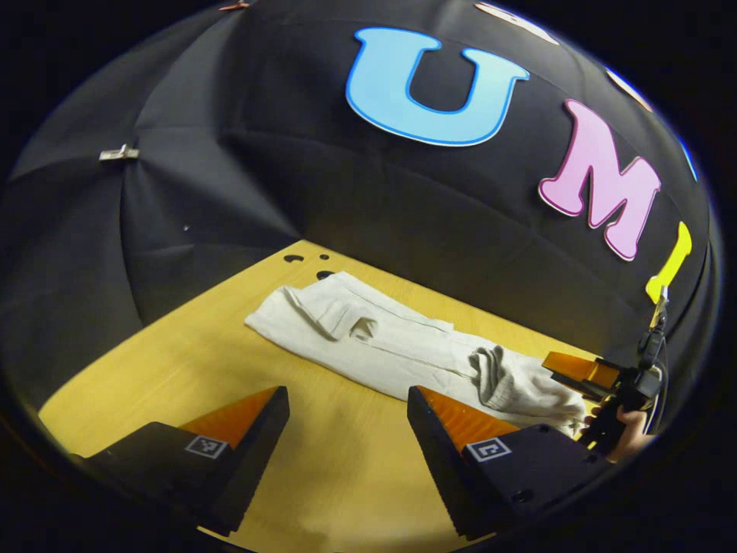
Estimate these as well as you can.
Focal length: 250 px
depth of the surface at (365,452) It's about 0.185 metres away.
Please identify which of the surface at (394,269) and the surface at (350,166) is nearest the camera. Should be the surface at (350,166).
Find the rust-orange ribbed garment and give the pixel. I can't spot any rust-orange ribbed garment.
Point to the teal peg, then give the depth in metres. I can't spot any teal peg.
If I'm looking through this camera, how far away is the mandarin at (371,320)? I don't see the mandarin anywhere in the frame.
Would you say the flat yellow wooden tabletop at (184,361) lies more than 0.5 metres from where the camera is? no
